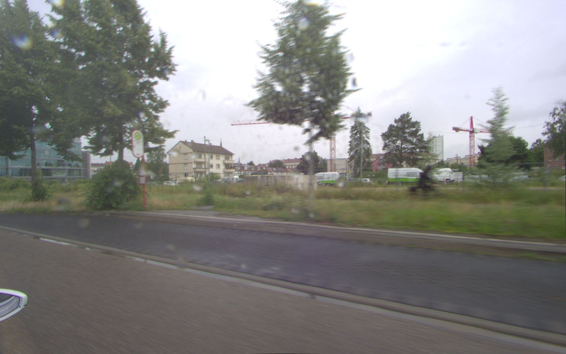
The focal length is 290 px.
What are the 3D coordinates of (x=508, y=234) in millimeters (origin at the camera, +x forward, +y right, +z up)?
(6609, 5137, -1144)

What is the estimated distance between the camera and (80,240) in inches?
305

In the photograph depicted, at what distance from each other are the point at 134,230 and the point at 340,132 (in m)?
7.38

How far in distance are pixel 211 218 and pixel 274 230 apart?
3.12m

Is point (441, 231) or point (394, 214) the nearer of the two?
point (441, 231)

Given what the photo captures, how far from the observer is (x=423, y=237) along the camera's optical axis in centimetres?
645

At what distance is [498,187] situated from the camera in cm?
1530

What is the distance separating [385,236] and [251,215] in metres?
5.45

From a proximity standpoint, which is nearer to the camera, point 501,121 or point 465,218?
point 465,218

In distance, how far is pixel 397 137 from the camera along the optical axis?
72.2 m

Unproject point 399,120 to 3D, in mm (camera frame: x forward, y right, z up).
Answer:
(73058, 29432, 15113)

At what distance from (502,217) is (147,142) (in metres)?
14.3

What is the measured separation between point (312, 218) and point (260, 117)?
3.82 meters

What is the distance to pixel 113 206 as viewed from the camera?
1354 cm

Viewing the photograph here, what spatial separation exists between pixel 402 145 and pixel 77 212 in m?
73.5

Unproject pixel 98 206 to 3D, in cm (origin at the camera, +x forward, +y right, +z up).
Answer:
(1269, -811, -101)

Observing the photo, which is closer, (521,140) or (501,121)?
(501,121)

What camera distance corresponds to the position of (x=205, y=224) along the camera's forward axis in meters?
9.23

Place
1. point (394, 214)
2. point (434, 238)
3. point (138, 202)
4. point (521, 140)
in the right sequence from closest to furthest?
1. point (434, 238)
2. point (394, 214)
3. point (138, 202)
4. point (521, 140)

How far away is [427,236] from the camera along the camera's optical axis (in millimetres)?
6546

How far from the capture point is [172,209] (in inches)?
537

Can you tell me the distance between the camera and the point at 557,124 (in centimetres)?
5165

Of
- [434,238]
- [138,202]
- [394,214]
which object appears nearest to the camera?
[434,238]
